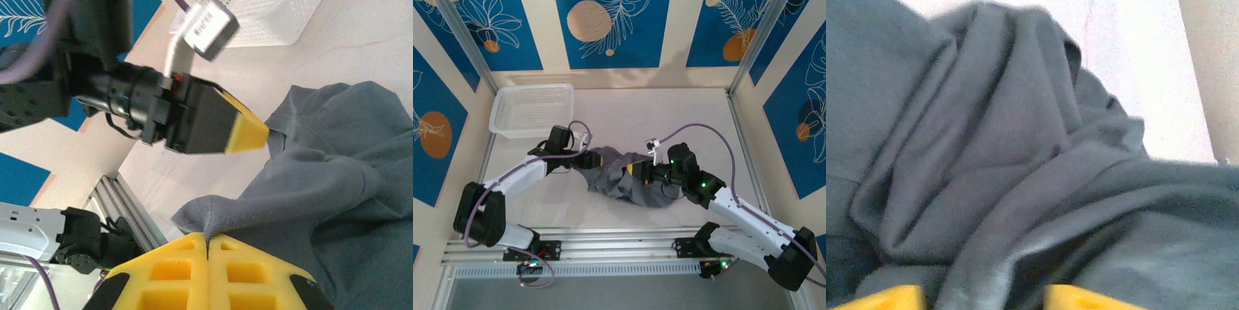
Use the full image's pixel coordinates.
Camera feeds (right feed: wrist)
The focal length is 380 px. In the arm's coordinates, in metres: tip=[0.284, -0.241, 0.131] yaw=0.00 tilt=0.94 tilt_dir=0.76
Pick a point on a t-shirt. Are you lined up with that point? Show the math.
T-shirt: at (998, 145)
Spot straight below the gripper: (829, 269)
Gap right in the image ≈ 0.059 m
Gap up in the image ≈ 0.055 m
Image right, in the arm's axes = (cos(yaw), sin(yaw)) = (cos(0.00), sin(0.00)) = (1.000, 0.000)
Image up, in the arm's axes = (-sin(yaw), cos(yaw)) = (0.000, 1.000)
Move = gap right × image right + gap up × image up = 0.059 × (1.000, 0.000) + 0.055 × (0.000, 1.000) = (0.059, 0.055) m
Goal = tip + move = (0.284, -0.241) + (0.059, 0.055) = (0.343, -0.186) m
Length of the move = √(0.059² + 0.055²) = 0.081 m
Lined up (within 0.02 m)? 0.081 ≥ 0.02, so no
